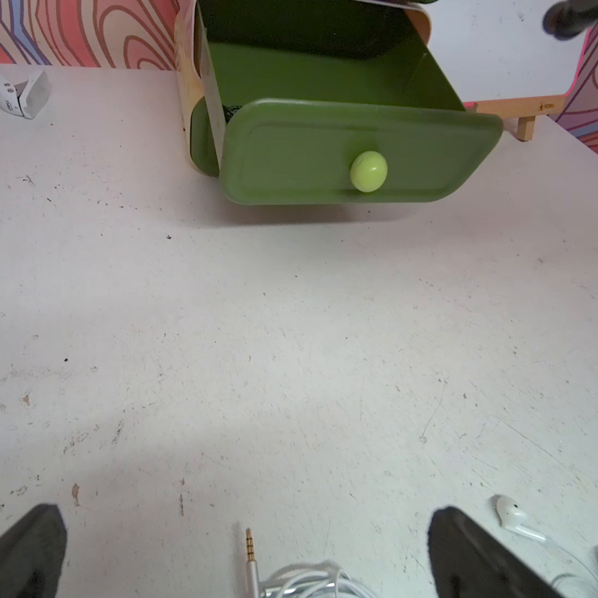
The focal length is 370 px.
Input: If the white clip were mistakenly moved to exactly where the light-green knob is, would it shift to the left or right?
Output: Right
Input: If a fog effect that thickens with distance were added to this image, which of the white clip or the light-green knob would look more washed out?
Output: The white clip
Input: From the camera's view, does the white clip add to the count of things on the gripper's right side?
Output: No
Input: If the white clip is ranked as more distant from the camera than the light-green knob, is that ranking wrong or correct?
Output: Correct
